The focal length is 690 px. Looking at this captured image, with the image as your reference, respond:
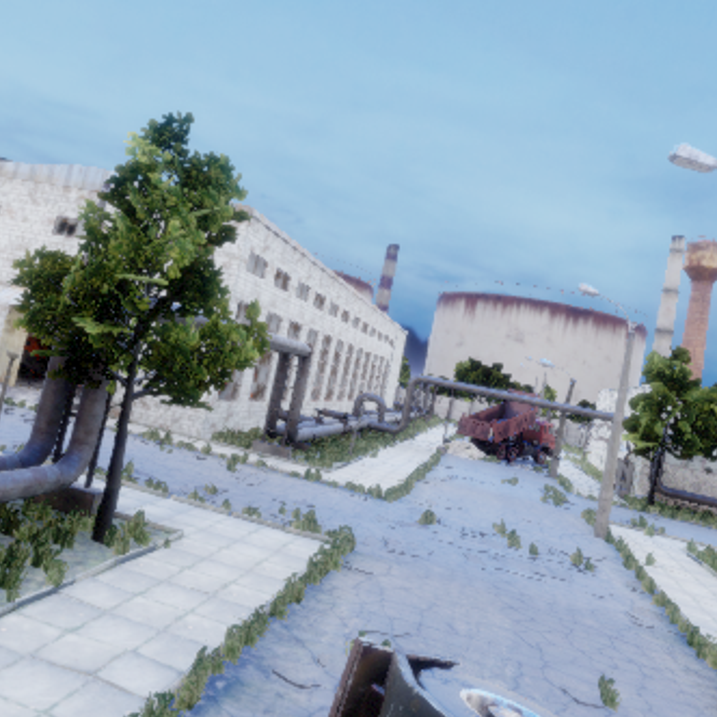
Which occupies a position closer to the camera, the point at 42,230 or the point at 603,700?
the point at 603,700

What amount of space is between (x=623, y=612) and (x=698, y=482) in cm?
3503

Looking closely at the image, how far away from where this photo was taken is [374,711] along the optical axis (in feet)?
15.1

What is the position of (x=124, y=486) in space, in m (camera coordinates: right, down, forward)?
(-6.80, 3.62, 20.02)

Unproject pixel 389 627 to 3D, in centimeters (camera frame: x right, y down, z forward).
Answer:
(53, 496, 1359)

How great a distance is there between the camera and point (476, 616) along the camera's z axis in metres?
15.6

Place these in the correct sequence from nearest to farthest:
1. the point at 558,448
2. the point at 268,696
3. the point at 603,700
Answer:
the point at 268,696 → the point at 603,700 → the point at 558,448

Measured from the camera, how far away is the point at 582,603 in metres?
18.7

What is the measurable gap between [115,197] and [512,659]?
1206 centimetres

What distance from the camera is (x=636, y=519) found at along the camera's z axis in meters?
36.3

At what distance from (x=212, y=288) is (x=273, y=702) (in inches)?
327

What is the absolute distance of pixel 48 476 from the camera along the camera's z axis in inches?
565

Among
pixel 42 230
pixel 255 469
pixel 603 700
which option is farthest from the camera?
pixel 42 230

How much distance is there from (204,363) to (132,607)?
17.6ft

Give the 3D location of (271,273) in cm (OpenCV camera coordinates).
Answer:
(-494, -485, 3783)

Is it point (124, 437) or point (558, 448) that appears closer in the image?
point (124, 437)

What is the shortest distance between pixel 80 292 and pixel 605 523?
2390 centimetres

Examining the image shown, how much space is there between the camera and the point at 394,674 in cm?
454

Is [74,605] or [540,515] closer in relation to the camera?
[74,605]

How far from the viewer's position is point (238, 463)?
2846cm

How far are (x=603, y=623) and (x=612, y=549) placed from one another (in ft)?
36.1

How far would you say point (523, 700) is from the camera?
197 inches

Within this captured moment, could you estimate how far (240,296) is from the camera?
34230 mm
